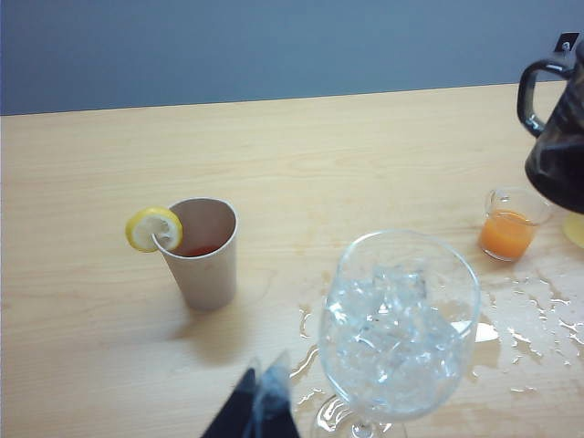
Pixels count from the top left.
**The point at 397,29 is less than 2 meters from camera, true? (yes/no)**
yes

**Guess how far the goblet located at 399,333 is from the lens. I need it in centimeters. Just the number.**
39.2

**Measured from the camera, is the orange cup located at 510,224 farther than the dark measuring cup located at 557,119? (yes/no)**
yes

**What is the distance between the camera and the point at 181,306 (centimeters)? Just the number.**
41.0

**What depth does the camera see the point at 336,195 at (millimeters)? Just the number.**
533

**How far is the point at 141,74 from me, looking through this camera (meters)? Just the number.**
1.363

